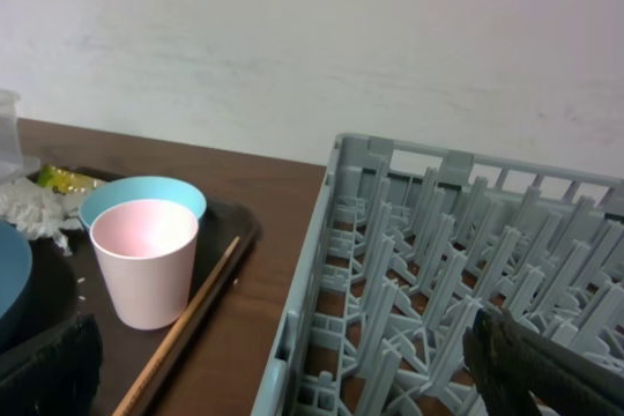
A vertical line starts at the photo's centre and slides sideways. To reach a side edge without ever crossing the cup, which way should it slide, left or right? right
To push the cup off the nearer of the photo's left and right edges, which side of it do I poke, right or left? right
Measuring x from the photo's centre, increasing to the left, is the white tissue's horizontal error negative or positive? positive
